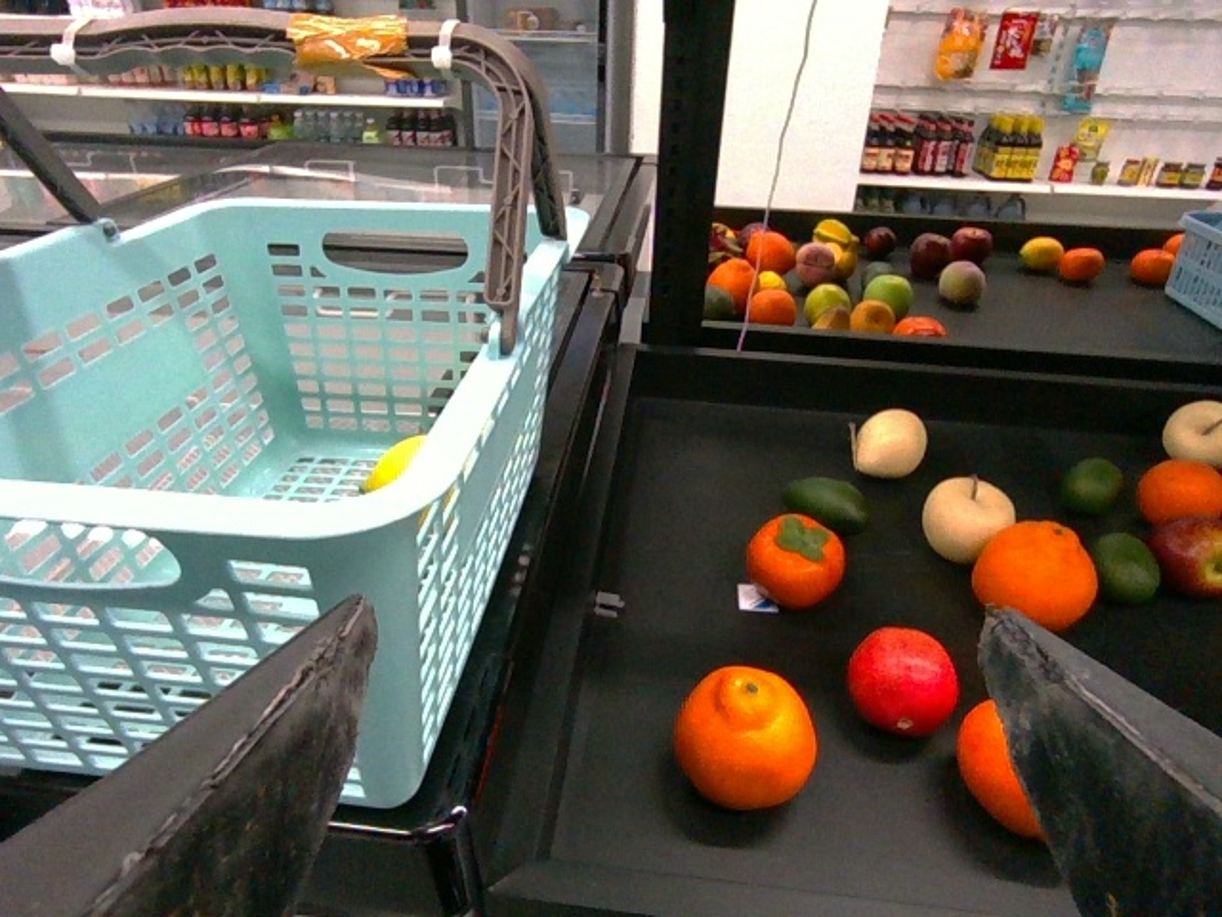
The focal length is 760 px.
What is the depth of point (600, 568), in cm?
68.1
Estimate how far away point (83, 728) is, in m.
0.316
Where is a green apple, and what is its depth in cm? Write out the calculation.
Pixel: (888, 287)
Opposite edges: (872, 280), (912, 306)
Apparent size = sqrt((912 - 872)**2 + (306 - 280)**2) = 48 px
Actual size ~ 8.1 cm
Depth = focal length * actual size / apparent size = 760 * 8.1 / 48 = 128.2 cm
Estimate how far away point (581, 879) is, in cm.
41.6
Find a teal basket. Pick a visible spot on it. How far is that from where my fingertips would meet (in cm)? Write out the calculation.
Where the fingertips would meet: pixel (676, 626), depth ~ 10.2 cm
Teal basket: pixel (1194, 285), depth ~ 140.3 cm
Ahead = object depth - fingertip depth = 140.3 - 10.2 = 130.1 cm
Right of the fingertips ~ 108.0 cm
Down from the fingertips ~ -35.7 cm
Distance = sqrt(ahead**2 + right**2 + down**2) = sqrt(130.1**2 + 108.0**2 + (-35.7)**2) = 172.8 cm
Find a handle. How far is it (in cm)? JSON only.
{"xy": [201, 33], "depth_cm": 32.1}
